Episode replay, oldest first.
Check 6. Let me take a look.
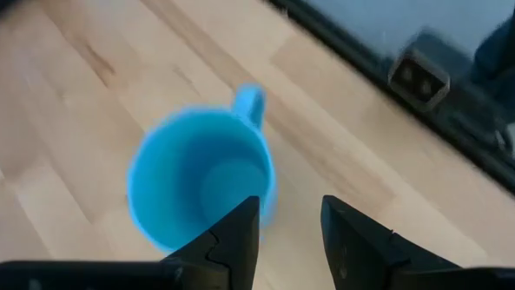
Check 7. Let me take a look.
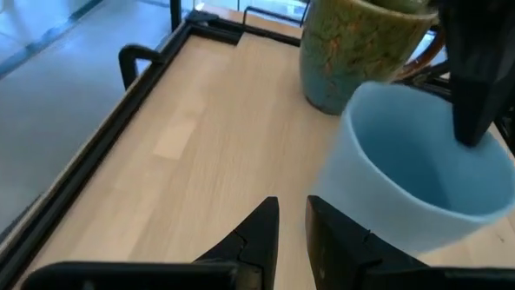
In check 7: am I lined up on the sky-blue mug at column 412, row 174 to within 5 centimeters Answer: no
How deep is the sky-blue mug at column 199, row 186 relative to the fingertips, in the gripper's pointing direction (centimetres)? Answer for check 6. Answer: 13.2 centimeters
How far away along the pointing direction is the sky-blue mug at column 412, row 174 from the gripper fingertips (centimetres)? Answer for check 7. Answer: 7.9 centimeters
